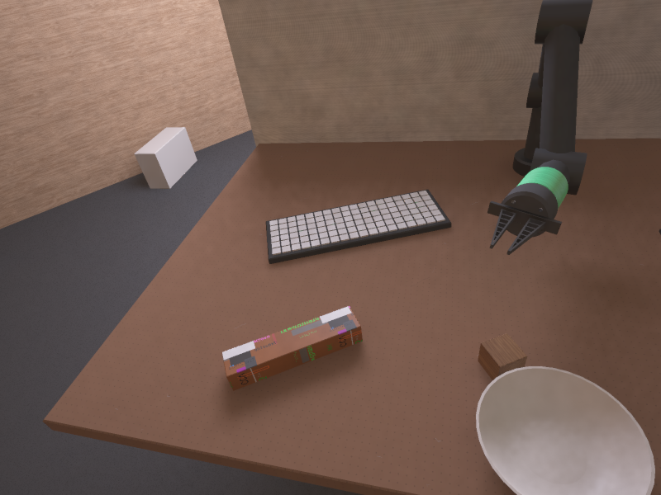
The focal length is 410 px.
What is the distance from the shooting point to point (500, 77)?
0.95 m

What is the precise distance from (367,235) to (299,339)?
0.28m

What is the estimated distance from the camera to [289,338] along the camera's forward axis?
0.59 m

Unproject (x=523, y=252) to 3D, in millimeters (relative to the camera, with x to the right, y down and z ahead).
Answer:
(338, 9, 720)

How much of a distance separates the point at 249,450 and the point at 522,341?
0.40 metres

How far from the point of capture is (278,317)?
0.68 metres

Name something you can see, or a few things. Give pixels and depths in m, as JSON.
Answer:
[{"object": "bowl", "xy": [562, 436], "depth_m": 0.475}, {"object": "box", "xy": [291, 347], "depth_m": 0.581}, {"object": "keyboard", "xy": [354, 225], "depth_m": 0.816}, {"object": "block", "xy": [501, 355], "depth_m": 0.524}]

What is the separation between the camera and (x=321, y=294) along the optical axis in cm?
70.4

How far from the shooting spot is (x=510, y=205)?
543mm

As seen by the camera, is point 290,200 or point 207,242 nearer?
point 207,242

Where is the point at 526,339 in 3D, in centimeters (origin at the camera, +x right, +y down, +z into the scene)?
(27.9, 13.1, 58.4)

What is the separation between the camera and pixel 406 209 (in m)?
0.84

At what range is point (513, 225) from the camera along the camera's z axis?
0.55 meters

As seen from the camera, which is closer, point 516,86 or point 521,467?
point 521,467

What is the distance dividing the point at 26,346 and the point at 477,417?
2012 millimetres

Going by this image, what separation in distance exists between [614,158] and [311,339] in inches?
31.71

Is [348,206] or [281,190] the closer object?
[348,206]

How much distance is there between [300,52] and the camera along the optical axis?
3.340 ft
